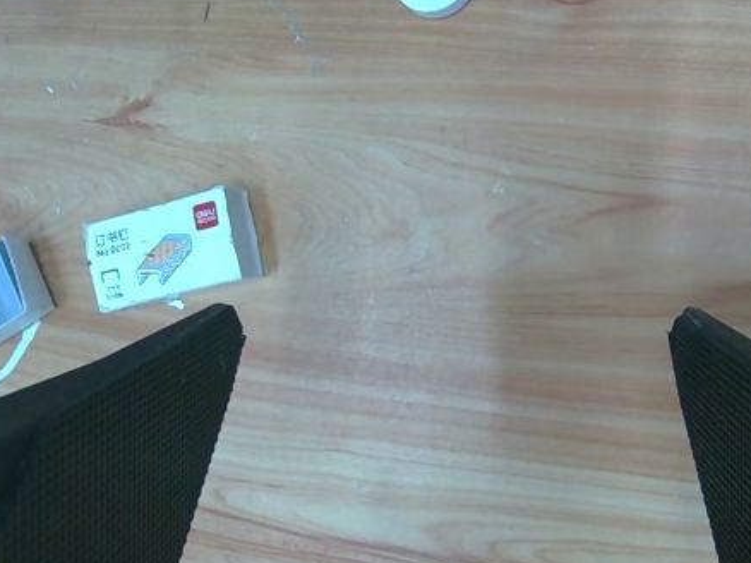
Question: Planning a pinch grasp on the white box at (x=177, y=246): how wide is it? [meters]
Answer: Looks like 0.030 meters.

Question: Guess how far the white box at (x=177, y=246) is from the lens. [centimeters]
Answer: Depth: 24.0 centimeters.

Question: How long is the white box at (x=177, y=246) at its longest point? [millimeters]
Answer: I'd say 58 millimeters.

